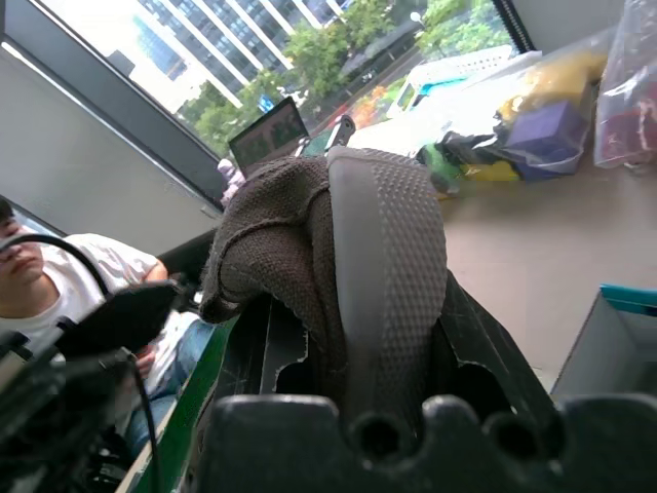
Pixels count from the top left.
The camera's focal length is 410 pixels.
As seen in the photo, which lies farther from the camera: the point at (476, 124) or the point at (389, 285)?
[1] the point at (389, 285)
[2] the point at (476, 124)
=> [2]
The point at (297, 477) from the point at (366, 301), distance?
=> 1.0in
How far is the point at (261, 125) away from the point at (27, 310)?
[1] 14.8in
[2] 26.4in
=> [2]
